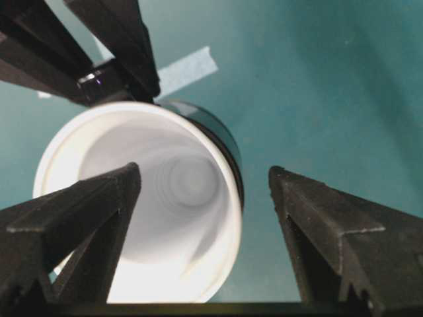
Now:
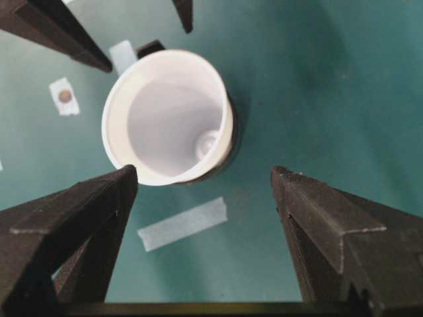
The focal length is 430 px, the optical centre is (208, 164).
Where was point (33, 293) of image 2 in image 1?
on the gripper
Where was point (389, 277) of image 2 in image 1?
on the gripper
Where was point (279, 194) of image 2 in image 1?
on the gripper
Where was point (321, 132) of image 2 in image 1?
[322, 109]
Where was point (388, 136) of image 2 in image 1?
[395, 111]
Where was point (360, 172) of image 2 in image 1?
[364, 150]
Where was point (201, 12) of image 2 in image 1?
out of view
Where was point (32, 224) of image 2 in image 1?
on the gripper
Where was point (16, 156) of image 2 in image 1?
out of view
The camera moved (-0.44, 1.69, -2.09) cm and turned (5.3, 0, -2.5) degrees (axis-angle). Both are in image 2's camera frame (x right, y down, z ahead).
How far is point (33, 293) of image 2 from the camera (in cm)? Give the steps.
In image 1: it moves with the camera, so can't triangulate
Depth ≈ 8.5 cm
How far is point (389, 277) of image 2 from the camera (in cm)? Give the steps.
In image 1: it moves with the camera, so can't triangulate
Depth ≈ 7.8 cm
